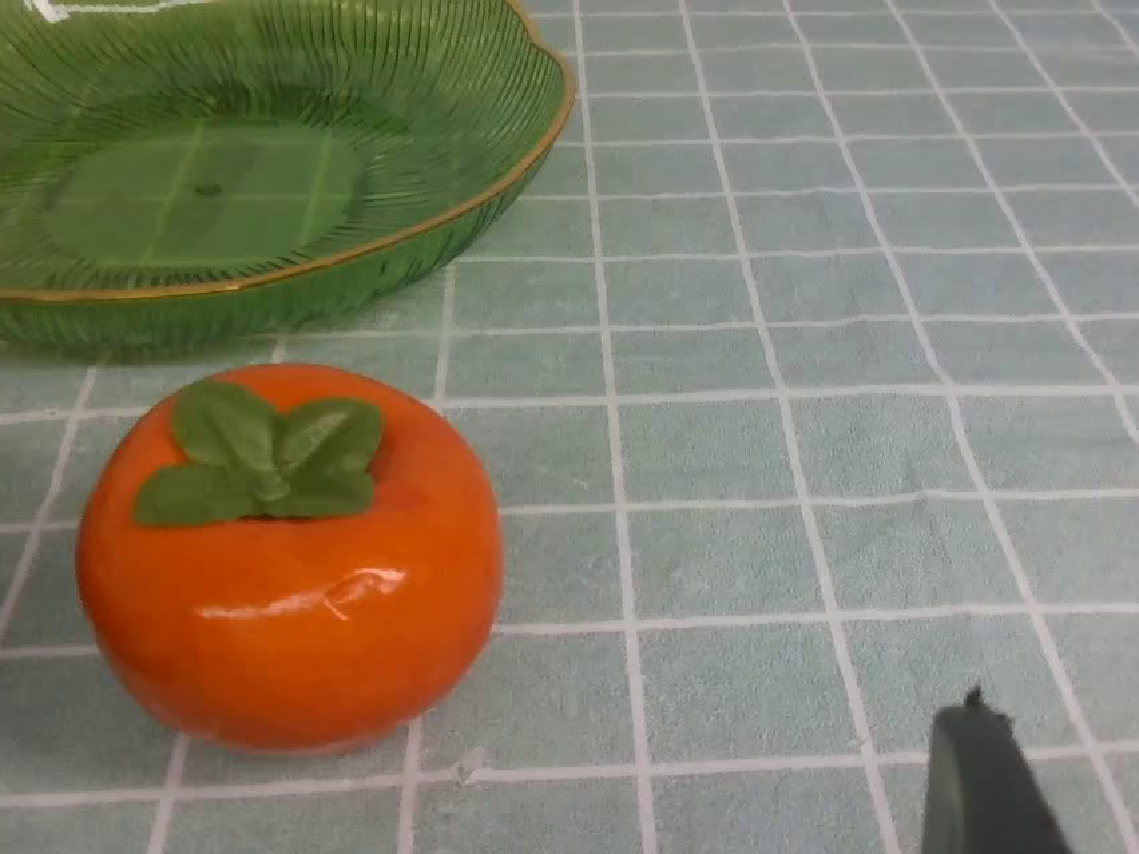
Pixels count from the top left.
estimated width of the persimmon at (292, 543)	7.9 cm
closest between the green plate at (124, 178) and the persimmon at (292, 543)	the persimmon
